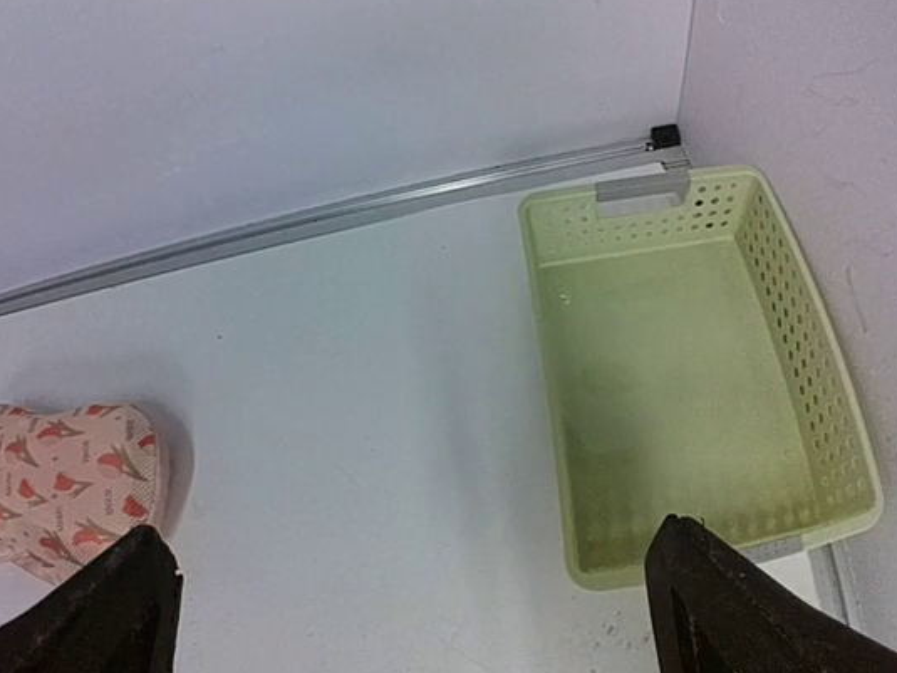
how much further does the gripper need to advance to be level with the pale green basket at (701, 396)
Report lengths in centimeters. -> ~26 centimeters.
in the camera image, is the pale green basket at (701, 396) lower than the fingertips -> No.
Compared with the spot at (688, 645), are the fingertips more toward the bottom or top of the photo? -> Top.
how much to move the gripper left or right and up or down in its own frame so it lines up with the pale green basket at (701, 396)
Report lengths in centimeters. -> 22 centimeters to the right, then 17 centimeters down.
